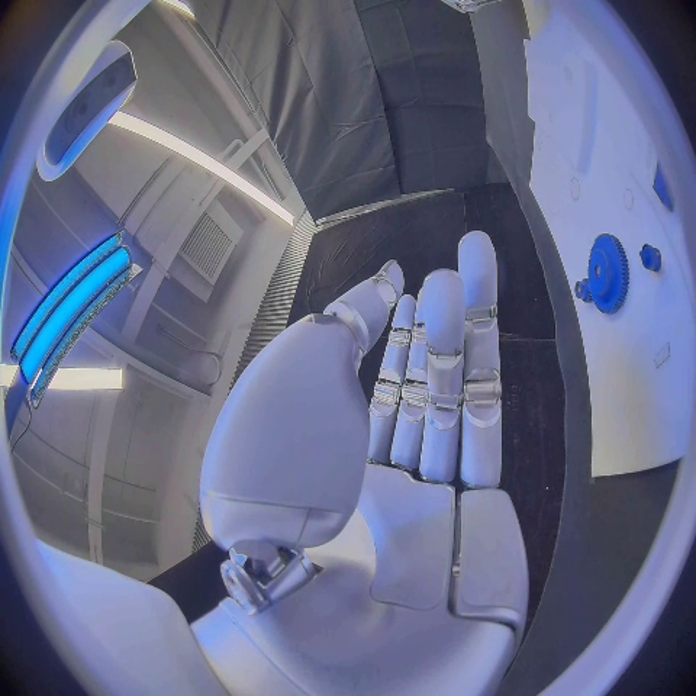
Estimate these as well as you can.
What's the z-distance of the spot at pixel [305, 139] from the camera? 1006 millimetres from the camera.
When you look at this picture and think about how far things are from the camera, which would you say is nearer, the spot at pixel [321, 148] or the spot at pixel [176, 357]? That's the spot at pixel [321, 148].
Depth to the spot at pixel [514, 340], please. I'd estimate 649 millimetres.
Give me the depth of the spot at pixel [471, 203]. Roughly 931 millimetres.
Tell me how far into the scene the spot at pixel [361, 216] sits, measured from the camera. About 1314 millimetres.
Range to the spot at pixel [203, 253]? I'd say 1356 millimetres.
